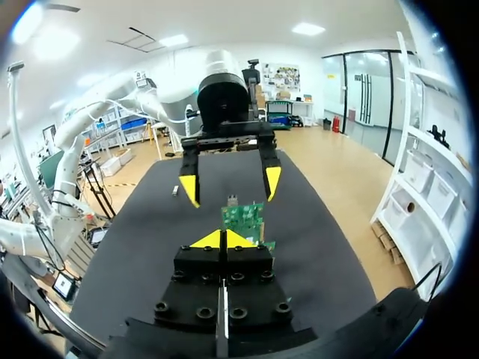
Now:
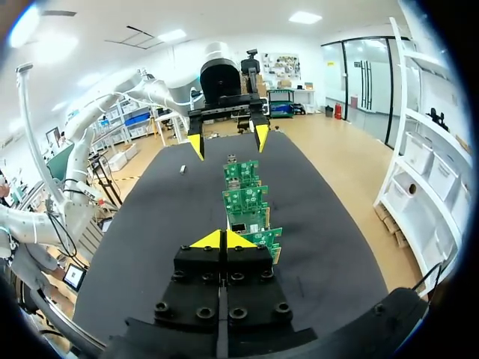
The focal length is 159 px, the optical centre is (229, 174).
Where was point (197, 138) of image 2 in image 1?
[192, 179]
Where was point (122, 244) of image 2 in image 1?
[110, 272]
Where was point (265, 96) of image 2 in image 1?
[263, 107]
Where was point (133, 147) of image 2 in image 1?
[128, 152]
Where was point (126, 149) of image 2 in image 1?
[120, 154]
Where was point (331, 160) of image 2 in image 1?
[328, 175]
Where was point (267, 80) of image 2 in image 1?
[266, 91]
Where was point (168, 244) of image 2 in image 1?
[159, 279]
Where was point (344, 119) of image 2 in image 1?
[342, 132]
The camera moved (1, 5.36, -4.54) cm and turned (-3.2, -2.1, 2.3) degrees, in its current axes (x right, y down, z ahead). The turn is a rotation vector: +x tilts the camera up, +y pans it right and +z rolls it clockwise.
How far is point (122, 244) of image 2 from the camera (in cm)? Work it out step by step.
Same point in image 1: (110, 272)
Lens distortion: too large to triangulate
Depth ≈ 32.0 cm
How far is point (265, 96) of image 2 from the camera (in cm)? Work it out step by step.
Same point in image 1: (263, 107)
Lens distortion: too large to triangulate
Depth ≈ 334.0 cm
